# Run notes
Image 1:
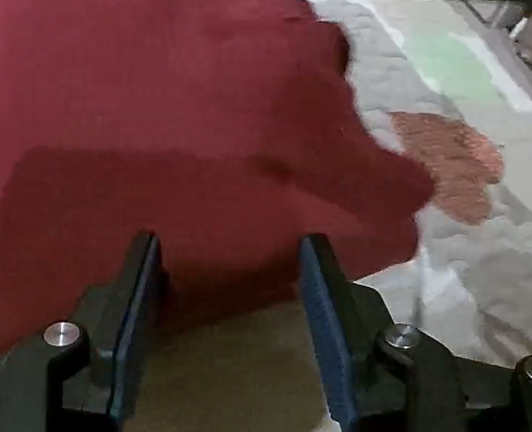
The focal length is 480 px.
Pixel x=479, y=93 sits 34.9 cm from the camera.
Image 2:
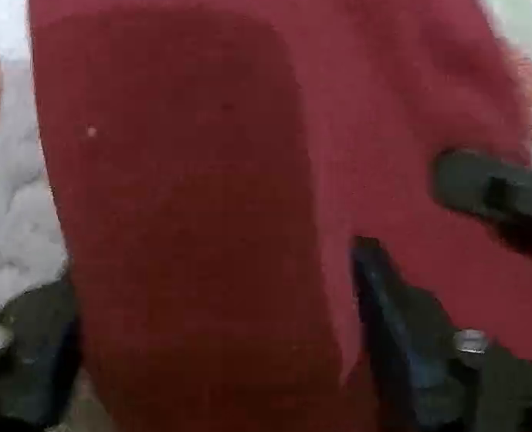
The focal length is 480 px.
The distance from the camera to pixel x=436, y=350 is 8.5 cm.
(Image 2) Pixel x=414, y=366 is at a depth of 8.2 cm.
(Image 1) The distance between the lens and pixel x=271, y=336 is 19.5 cm.
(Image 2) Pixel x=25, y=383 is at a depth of 7.2 cm.
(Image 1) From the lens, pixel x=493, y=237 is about 27.0 cm away.
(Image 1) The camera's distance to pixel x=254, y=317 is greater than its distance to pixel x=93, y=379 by 12.4 cm.
